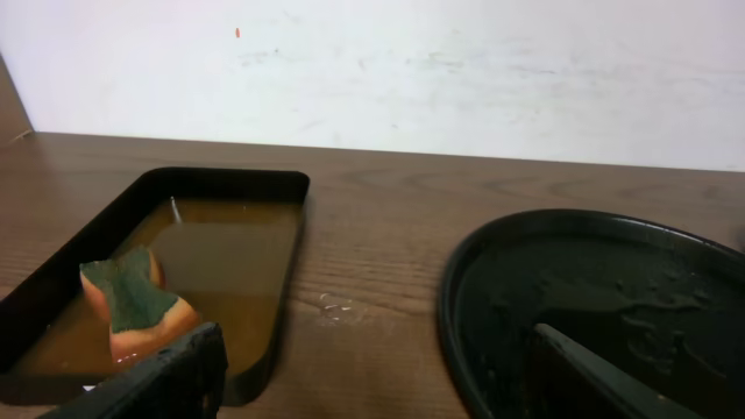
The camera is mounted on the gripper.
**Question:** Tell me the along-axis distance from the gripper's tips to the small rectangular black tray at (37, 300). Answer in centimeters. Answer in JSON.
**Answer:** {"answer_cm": 15}

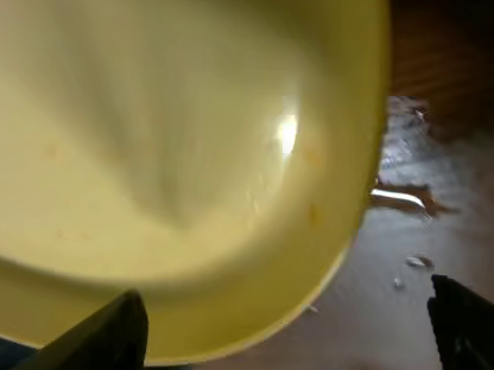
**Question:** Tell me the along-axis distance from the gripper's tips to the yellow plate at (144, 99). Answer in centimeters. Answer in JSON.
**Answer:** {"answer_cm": 4}

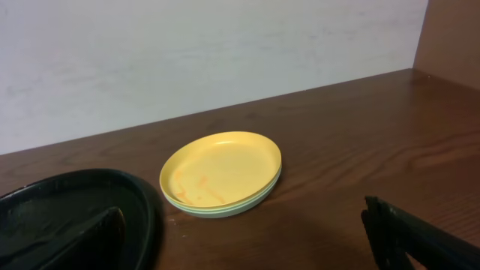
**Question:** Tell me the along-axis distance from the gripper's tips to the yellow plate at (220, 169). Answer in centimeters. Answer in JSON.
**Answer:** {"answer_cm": 26}

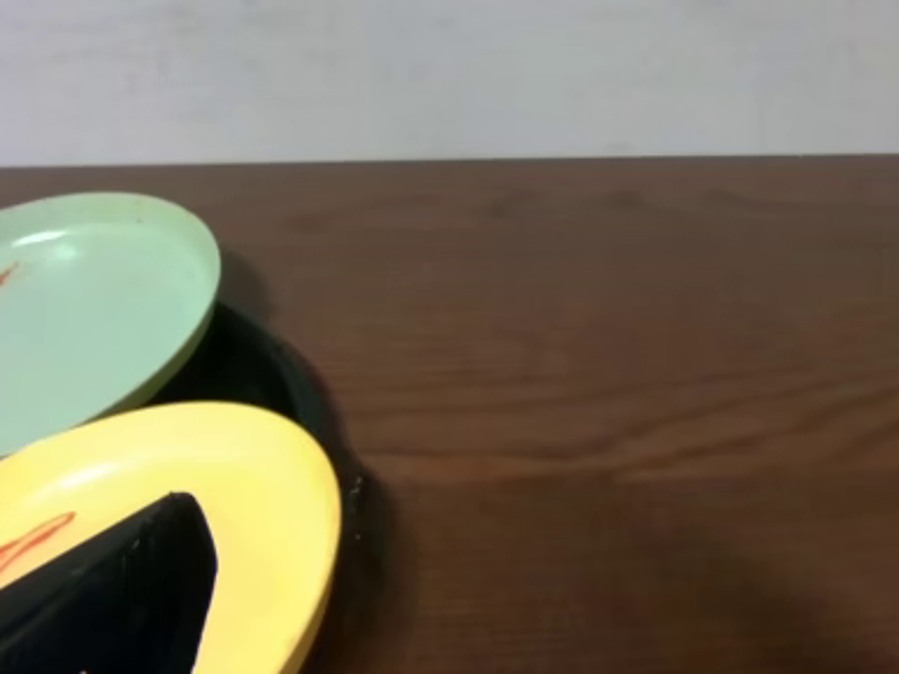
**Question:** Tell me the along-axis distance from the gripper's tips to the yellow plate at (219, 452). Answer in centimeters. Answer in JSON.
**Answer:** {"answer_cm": 17}

